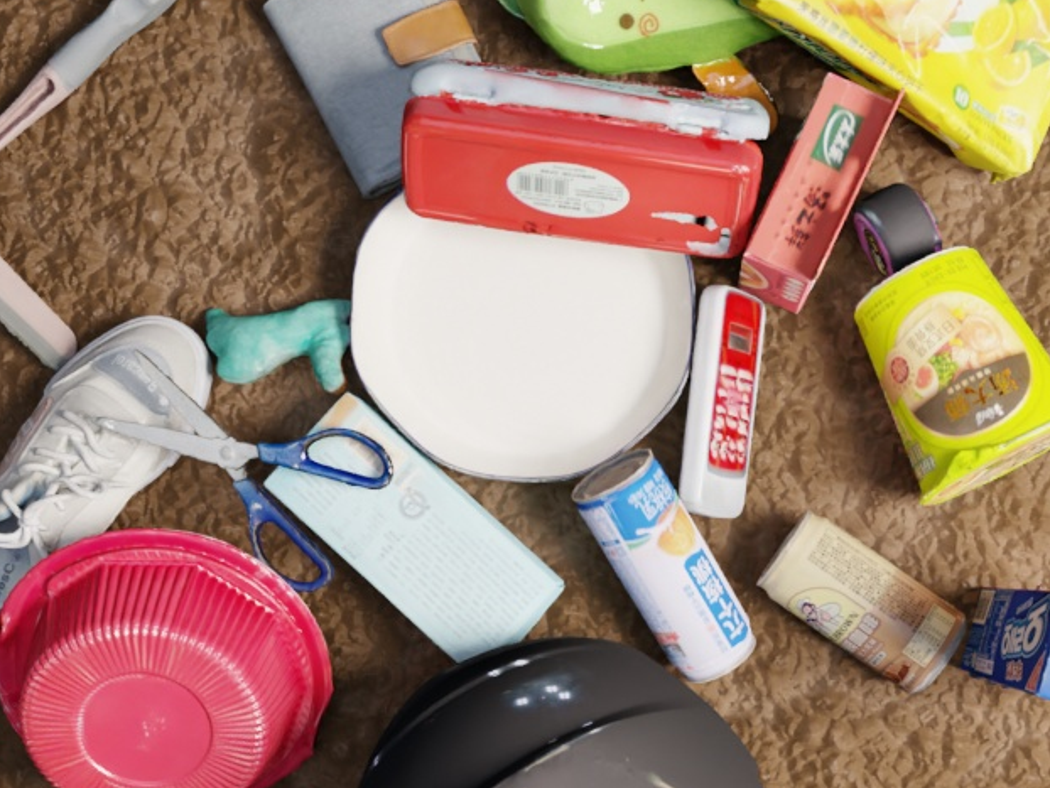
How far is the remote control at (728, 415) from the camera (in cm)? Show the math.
Opposite edges: (736, 287), (708, 517)
True size across the view ≈ 13.8 cm
Apparent size = sqrt((736 - 708)^2 + (517 - 287)^2) = 232 px
Focal length ≈ 1550 px
Depth = focal length * true size / apparent size = 1550 * 13.8 / 232 = 92.2 cm
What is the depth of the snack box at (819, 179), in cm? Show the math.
Opposite edges: (864, 87), (764, 301)
True size across the view ≈ 13.5 cm
Apparent size = sqrt((864 - 764)^2 + (301 - 87)^2) = 236 px
Depth = focal length * true size / apparent size = 1550 * 13.5 / 236 = 88.7 cm
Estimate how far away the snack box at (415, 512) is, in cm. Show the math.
Opposite edges: (315, 425), (536, 625)
True size across the view ≈ 17.8 cm
Apparent size = sqrt((536 - 315)^2 + (625 - 425)^2) = 298 px
Depth = focal length * true size / apparent size = 1550 * 17.8 / 298 = 92.6 cm
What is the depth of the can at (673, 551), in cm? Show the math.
Opposite edges: (604, 463), (731, 672)
True size across the view ≈ 14.3 cm
Apparent size = sqrt((731 - 604)^2 + (672 - 463)^2) = 245 px
Depth = focal length * true size / apparent size = 1550 * 14.3 / 245 = 90.5 cm
